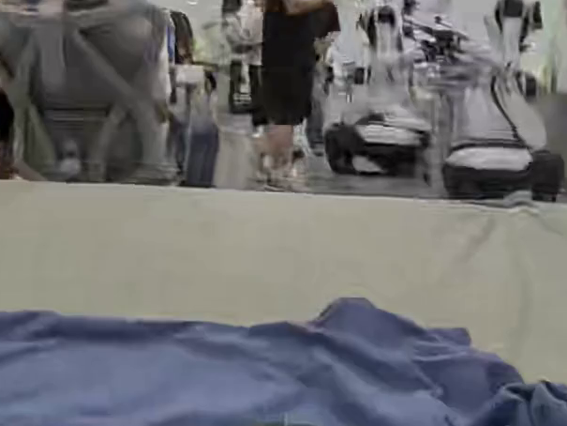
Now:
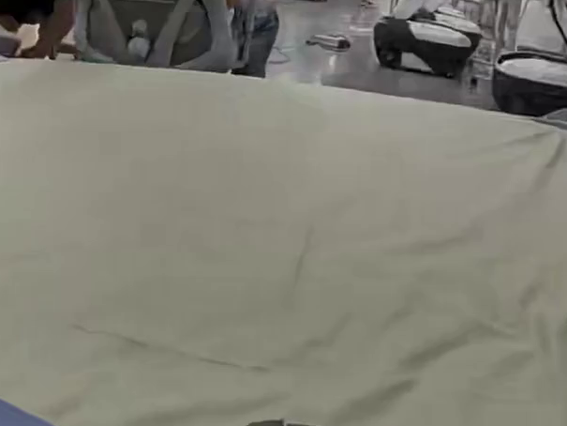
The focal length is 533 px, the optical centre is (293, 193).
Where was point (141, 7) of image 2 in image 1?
[71, 126]
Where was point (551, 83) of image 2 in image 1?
[499, 168]
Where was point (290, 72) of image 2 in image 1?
[242, 182]
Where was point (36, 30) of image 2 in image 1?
out of view
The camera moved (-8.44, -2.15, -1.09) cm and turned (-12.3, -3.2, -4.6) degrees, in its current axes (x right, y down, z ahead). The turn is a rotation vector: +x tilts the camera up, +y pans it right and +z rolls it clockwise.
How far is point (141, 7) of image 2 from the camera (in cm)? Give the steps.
Match in image 1: (71, 126)
Lens distortion: too large to triangulate
Depth by eye ≈ 129.6 cm
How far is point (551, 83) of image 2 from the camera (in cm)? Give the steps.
Match in image 1: (499, 168)
Lens distortion: too large to triangulate
Depth by eye ≈ 263.8 cm
